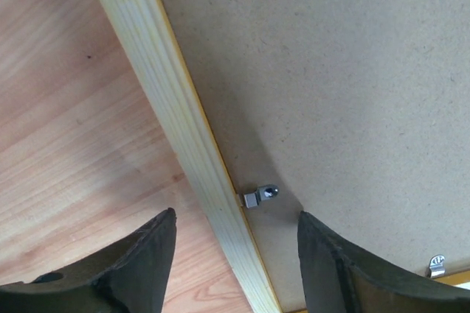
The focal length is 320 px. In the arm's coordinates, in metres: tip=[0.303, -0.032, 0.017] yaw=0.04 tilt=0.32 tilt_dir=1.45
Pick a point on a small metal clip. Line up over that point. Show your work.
Small metal clip: pixel (266, 191)
Spot straight below the gripper: (235, 216)
Error right in the image ~ 0.014 m
Error up in the image ~ 0.013 m
Image right, in the arm's axes = (cos(yaw), sin(yaw)) = (cos(0.04), sin(0.04)) = (0.999, 0.040)
Image up, in the arm's axes = (-sin(yaw), cos(yaw)) = (-0.040, 0.999)
Move = error right * image right + error up * image up = 0.014 * (0.999, 0.040) + 0.013 * (-0.040, 0.999) = (0.013, 0.014) m
Goal = tip + move = (0.303, -0.032) + (0.013, 0.014) = (0.316, -0.018) m
Distance to move = sqrt(0.013**2 + 0.014**2) = 0.019 m
Already lined up (within 0.02 m)? 0.019 < 0.02, so yes
